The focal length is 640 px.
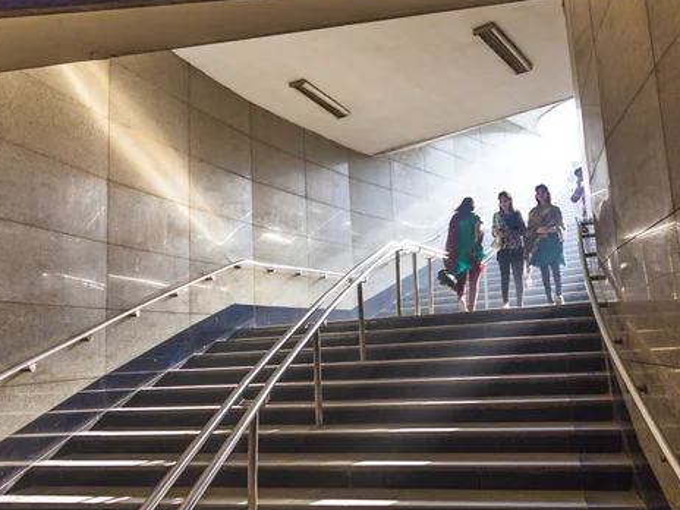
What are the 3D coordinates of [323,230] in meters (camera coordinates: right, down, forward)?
(-0.23, -0.33, 8.79)

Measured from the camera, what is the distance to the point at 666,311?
7.78ft

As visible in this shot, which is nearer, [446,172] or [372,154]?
[372,154]

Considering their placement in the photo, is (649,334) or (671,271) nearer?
(671,271)

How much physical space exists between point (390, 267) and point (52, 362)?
6.34 meters

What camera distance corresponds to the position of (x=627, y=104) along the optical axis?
2699 millimetres

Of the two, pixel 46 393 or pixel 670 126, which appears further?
pixel 46 393

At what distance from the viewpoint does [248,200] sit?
745cm

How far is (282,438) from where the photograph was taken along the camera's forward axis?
402 centimetres

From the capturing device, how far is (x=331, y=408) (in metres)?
4.31

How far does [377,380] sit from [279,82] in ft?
13.0

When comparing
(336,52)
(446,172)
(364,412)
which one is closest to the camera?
(364,412)

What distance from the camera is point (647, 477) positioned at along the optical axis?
2.80m

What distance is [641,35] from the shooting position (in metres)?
2.42

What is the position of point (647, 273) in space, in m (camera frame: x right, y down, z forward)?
(1.28, 0.08, 2.62)

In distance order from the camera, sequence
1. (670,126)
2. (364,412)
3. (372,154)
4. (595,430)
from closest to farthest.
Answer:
(670,126) < (595,430) < (364,412) < (372,154)

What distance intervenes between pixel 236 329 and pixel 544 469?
4.37m

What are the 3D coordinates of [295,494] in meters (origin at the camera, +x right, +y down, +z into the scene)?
(-0.24, 1.28, 3.44)

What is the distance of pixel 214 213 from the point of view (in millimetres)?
6893

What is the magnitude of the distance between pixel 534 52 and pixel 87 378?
5.29 m

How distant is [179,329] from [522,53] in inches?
176

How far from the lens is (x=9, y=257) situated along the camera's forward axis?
14.7 feet

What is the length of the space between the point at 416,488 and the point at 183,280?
3.67m
